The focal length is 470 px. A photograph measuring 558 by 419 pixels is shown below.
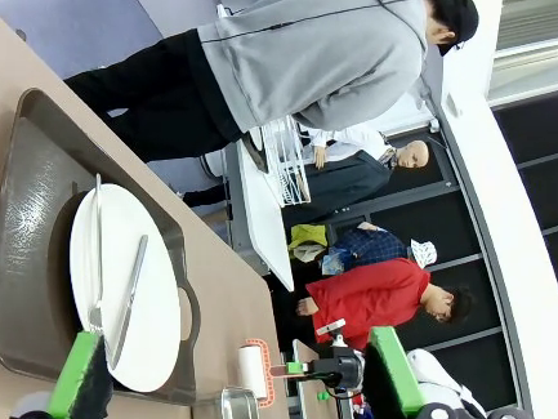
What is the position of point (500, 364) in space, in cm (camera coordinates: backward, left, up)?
(-350.4, -189.0, -128.2)

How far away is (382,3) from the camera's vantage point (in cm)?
115.5

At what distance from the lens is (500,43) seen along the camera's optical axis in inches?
144.02

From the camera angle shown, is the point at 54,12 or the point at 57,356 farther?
the point at 54,12

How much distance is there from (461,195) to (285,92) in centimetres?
327.4

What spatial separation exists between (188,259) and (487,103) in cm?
411.7

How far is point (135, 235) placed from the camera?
1.961 ft

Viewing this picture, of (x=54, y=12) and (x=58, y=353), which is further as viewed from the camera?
(x=54, y=12)

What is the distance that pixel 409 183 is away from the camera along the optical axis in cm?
421.2

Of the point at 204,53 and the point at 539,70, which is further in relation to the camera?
the point at 539,70

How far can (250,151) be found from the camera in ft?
5.387

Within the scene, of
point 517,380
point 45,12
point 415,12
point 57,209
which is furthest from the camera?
point 517,380

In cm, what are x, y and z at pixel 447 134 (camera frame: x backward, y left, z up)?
(-421.1, -160.7, 70.0)

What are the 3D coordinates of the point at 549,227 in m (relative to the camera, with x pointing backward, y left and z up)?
(-3.555, -2.326, -0.150)

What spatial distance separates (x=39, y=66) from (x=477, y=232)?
3.964 metres

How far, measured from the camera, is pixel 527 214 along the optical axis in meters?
3.669

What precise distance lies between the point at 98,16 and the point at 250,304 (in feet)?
6.685

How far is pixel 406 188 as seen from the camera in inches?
165.35

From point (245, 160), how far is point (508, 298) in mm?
2905

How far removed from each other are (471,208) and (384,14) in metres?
3.190

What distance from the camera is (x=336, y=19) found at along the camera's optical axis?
3.794 feet

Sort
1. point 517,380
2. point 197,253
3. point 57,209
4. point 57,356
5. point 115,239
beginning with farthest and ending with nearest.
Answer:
point 517,380 → point 197,253 → point 115,239 → point 57,209 → point 57,356

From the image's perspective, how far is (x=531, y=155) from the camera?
3823 millimetres
